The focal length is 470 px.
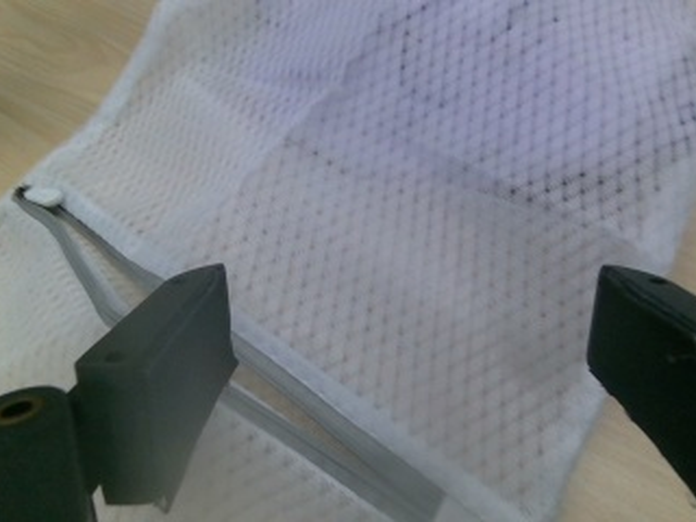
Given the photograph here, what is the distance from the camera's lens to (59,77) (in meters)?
0.30

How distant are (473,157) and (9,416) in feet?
0.56

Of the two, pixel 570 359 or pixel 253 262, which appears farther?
pixel 253 262

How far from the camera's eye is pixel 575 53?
186 millimetres

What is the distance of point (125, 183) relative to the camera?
0.24 meters

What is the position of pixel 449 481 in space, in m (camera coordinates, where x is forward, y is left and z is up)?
(0.145, -0.032, -0.069)

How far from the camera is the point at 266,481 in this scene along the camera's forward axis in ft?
0.50

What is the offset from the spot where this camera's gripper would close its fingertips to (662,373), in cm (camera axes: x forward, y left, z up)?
(-3.9, -3.7, -1.2)

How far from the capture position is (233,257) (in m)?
0.19

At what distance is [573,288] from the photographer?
16.5 centimetres

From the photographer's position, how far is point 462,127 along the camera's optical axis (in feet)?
0.64

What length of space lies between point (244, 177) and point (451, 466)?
14.5cm

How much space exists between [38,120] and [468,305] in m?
0.27

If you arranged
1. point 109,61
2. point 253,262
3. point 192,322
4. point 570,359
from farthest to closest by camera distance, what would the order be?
point 109,61
point 253,262
point 570,359
point 192,322

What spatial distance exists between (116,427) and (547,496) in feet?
0.42

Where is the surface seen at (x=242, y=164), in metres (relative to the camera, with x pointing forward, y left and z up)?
(0.219, 0.048, 0.044)

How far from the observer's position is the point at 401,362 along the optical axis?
16.6 centimetres

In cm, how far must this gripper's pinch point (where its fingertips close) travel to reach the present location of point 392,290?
6.6

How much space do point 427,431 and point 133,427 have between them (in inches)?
4.29

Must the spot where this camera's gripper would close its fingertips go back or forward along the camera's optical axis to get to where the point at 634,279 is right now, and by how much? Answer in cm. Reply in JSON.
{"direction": "back", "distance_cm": 2.8}

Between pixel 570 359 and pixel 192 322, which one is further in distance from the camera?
pixel 570 359

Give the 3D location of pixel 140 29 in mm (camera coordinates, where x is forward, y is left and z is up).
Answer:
(312, 135, 151)

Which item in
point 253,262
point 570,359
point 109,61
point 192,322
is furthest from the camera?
point 109,61

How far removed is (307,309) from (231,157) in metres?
0.09

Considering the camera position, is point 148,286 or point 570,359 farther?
point 148,286

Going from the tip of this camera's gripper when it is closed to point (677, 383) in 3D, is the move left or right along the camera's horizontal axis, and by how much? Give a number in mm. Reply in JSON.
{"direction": "right", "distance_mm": 37}

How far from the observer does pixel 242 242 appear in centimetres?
19.6
